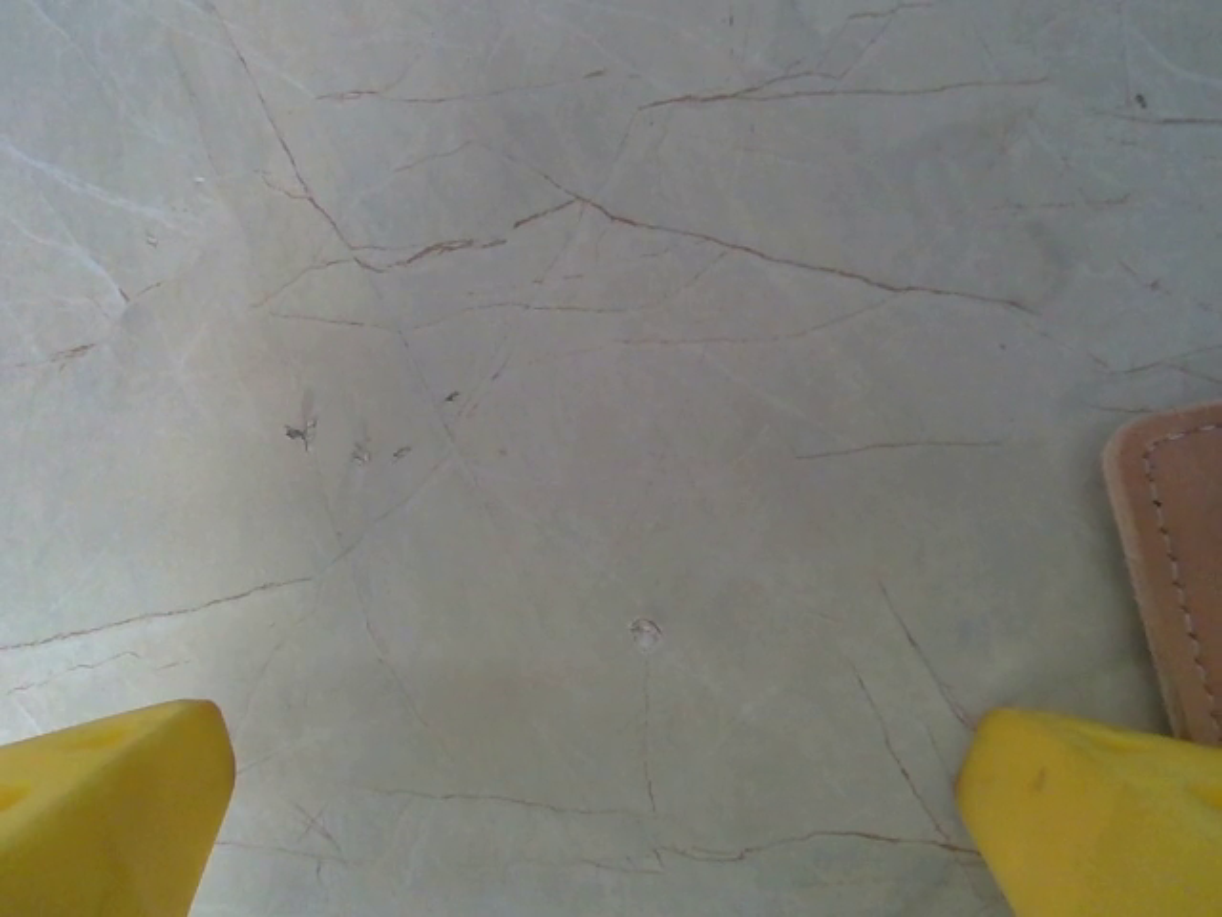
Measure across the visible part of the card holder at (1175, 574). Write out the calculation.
Real size ~ 3.2 cm
Edge pixels: (1161, 413), (1161, 694)
Size in pixels = 694 - 413 = 281 px
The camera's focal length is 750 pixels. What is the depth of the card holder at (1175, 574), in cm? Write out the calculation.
Distance = focal length * real size / size in pixels = 750 * 3.2 / 281 = 8.5 cm
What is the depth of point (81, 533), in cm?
13.2
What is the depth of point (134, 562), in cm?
12.8
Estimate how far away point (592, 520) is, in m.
0.105
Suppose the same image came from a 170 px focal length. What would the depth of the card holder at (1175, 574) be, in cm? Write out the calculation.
Distance = focal length * real size / size in pixels = 170 * 3.2 / 281 = 1.9 cm
